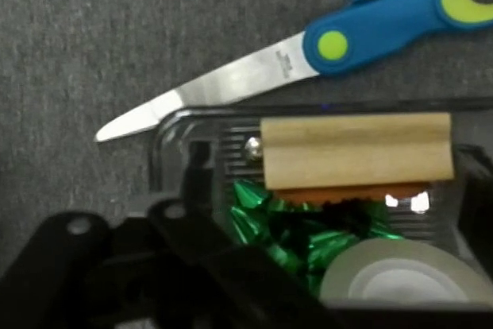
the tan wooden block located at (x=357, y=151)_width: 2 centimeters
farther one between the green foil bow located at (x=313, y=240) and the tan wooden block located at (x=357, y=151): the green foil bow
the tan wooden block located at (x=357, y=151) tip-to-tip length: 5 centimeters
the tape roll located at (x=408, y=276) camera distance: 17 centimeters
